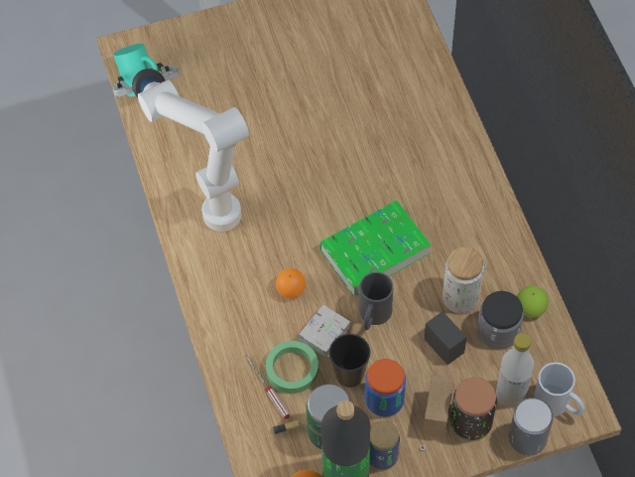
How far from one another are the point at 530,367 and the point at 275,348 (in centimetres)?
50.9

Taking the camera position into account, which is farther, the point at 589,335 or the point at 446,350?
the point at 589,335

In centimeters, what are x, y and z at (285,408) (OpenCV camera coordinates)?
(-6.2, 33.0, 304.7)

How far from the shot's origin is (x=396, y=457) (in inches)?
116.85

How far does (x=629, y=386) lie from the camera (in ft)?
11.051

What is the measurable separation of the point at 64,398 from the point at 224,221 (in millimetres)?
901

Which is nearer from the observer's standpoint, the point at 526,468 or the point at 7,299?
the point at 526,468

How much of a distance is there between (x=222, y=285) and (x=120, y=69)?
540 mm

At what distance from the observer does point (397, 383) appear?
116.45 inches

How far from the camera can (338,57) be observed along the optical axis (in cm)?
348.2

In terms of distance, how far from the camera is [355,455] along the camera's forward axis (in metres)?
2.796

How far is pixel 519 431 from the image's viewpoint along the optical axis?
2.926 metres

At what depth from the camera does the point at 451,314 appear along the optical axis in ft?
10.352

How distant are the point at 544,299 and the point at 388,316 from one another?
0.310m

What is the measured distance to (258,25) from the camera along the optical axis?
3.530m

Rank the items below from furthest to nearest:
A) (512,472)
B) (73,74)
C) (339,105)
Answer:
(73,74)
(512,472)
(339,105)

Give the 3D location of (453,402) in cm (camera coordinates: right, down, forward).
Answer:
(25.6, 30.8, 294.7)
